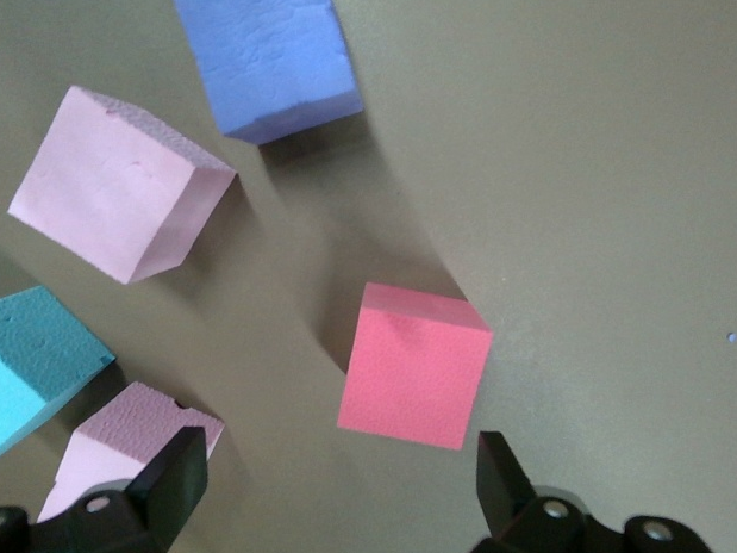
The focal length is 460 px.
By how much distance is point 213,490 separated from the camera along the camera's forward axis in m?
0.29

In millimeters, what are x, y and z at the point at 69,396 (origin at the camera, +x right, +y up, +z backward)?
(-169, -68, -259)

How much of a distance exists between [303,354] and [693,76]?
0.841ft

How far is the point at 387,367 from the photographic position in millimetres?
210

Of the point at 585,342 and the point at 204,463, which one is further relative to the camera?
the point at 585,342

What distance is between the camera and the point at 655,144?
0.24 m

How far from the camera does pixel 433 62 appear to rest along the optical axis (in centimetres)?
23.8

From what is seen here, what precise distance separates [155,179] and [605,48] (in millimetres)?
228

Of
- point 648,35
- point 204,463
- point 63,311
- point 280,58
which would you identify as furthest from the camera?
point 63,311

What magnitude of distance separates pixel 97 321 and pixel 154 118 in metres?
0.12

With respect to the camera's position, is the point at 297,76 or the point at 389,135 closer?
the point at 297,76

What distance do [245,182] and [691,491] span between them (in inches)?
12.83

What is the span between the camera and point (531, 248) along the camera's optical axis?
25.5cm

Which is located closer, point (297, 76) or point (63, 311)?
point (297, 76)

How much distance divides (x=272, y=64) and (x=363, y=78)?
68mm

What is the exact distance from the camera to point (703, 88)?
23.7 cm

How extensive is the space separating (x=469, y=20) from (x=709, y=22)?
12.0 cm

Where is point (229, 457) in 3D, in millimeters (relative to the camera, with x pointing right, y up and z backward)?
(-87, -112, -286)

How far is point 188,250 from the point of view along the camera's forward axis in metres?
0.26

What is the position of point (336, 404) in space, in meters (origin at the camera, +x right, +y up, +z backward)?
(-0.019, -0.077, -0.277)

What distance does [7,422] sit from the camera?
21.9 cm

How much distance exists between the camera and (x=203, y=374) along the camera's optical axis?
0.28 meters

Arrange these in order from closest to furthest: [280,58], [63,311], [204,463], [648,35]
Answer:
[204,463] → [280,58] → [648,35] → [63,311]
